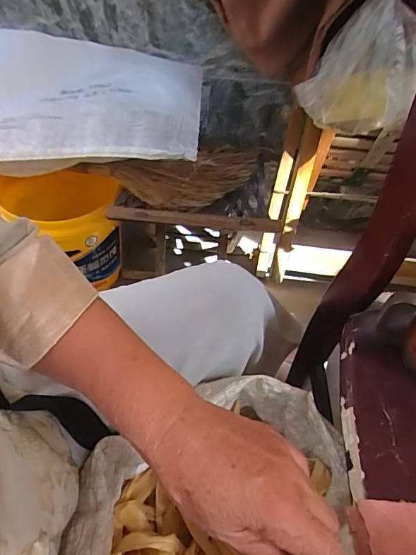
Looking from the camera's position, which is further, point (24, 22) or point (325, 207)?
point (325, 207)

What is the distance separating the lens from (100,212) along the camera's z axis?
0.783m

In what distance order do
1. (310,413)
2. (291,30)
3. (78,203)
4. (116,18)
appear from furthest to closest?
(78,203)
(116,18)
(291,30)
(310,413)

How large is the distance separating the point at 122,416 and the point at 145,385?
0.022 m

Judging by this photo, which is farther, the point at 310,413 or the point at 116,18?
the point at 116,18

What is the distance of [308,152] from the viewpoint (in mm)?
777

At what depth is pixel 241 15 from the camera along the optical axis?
667mm

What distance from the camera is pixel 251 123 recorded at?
38.16 inches

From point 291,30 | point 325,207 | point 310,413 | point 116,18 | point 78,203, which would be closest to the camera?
point 310,413

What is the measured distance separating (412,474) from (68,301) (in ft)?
1.039

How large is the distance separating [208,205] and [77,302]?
1.627 feet

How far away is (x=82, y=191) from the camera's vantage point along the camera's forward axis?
3.323ft

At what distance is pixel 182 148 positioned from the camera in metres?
0.694

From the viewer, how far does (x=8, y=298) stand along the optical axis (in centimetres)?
26.2

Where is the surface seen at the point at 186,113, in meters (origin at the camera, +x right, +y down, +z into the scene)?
(-0.038, -0.295, 0.732)

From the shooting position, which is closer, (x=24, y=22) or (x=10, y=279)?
(x=10, y=279)

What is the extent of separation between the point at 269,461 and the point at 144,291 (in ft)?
0.861

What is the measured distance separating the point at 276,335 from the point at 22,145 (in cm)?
54.1

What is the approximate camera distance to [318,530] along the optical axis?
0.761 ft

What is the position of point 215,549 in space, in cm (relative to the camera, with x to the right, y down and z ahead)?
(0.7, 29.3, 44.2)

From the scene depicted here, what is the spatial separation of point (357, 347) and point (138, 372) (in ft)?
0.896

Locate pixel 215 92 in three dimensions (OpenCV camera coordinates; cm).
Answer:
(1.7, -41.4, 91.0)

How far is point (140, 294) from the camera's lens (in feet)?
1.509
